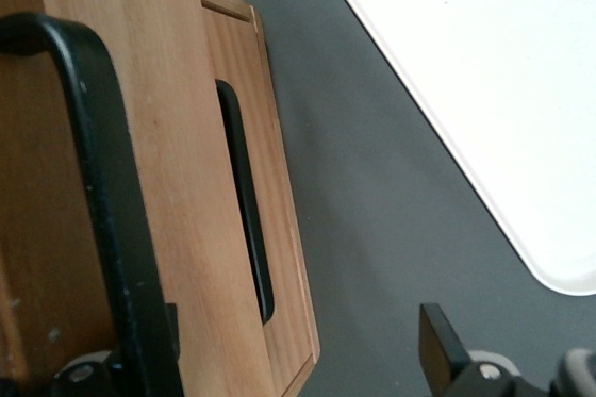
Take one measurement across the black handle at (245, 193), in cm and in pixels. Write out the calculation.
True size ≈ 15.6 cm
Edge pixels: (225, 82), (269, 318)
Size in pixels = sqrt((269 - 225)^2 + (318 - 82)^2) = 240 px
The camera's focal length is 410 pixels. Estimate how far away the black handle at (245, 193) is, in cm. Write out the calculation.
Distance = focal length * true size / size in pixels = 410 * 15.6 / 240 = 26.6 cm
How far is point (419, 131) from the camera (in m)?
0.343
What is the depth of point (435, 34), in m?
0.325
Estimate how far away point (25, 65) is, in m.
0.130
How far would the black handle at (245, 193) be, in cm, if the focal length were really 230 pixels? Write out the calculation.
Distance = focal length * true size / size in pixels = 230 * 15.6 / 240 = 14.9 cm
